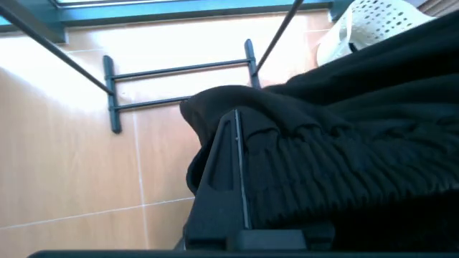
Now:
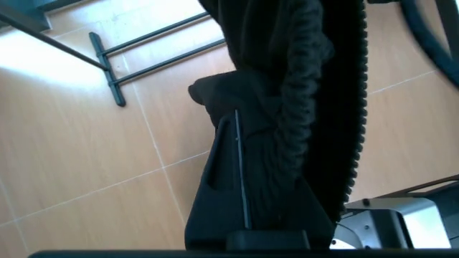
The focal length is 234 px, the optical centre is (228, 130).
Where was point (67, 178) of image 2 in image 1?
[33, 197]
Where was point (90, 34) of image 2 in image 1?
[105, 56]
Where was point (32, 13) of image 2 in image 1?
[53, 24]
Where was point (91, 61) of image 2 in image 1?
[97, 83]
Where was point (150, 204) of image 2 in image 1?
[118, 244]
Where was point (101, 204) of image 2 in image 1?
[63, 234]
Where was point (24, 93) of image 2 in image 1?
[17, 98]
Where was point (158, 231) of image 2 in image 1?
out of view
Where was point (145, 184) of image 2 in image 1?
[119, 220]
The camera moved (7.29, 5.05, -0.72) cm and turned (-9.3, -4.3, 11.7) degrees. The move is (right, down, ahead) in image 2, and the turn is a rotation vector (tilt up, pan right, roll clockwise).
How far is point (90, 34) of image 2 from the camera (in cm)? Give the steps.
In image 1: (105, 56)
Lens distortion: small
With the camera's turn undone = (105, 56) rotated by (9.3, 4.3, -11.7) degrees = (104, 42)
Shift in x = 104 - 90 = 14 px
Pixels from centre = 104 - 228 = -124 px
Depth = (focal length * move right - pixels from centre * move ahead) / shift = (234 * 7.29 - (-124) * (-0.72)) / 14 = (1705.86 - 89.28) / 14 = 1616.58 / 14 = 115.5 cm
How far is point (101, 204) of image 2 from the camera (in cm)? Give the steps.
In image 1: (63, 234)
Lens distortion: small
With the camera's turn undone = (63, 234) rotated by (9.3, 4.3, -11.7) degrees = (115, 214)
Shift in x = 115 - 101 = 14 px
Pixels from centre = 115 - 228 = -113 px
Depth = (focal length * move right - pixels from centre * move ahead) / shift = (234 * 7.29 - (-113) * (-0.72)) / 14 = (1705.86 - 81.36) / 14 = 1624.5 / 14 = 116.0 cm
